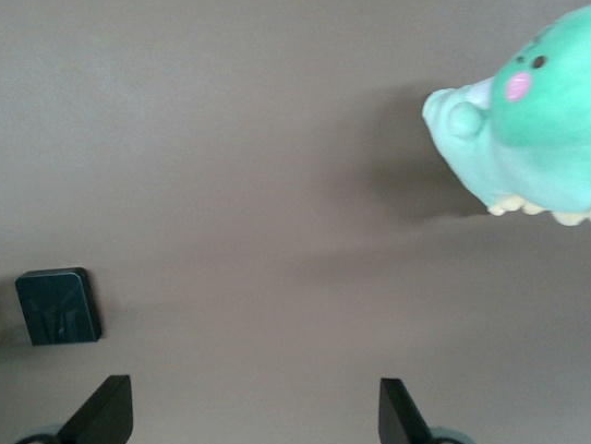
Can you tell me whether the plush @ (545, 119) or the surface at (13, 346) is closer to the camera?
Answer:
The plush @ (545, 119)
What's the range from the camera to the surface at (255, 133), in centimetres?
Answer:
41.7 centimeters
I want to know how far the surface at (300, 199) is from the camera. (Unit: centimetres)
Answer:
43.4 centimeters
What's the depth to the surface at (222, 126), in centimetres?
Answer:
41.5 centimeters
Say the depth of the surface at (214, 135). (Unit: centimetres)
Answer:
41.7 centimeters
Estimate depth: the surface at (55, 91). (Unit: centimetres)
Answer:
40.5 centimeters
How far are the surface at (341, 263) and the plush @ (545, 119) from each other, in centimetres?
Answer:
24.3 centimeters
need distance the surface at (255, 133) to the surface at (222, 126)
(Unit: centimetres)
Answer:
3.3 centimeters
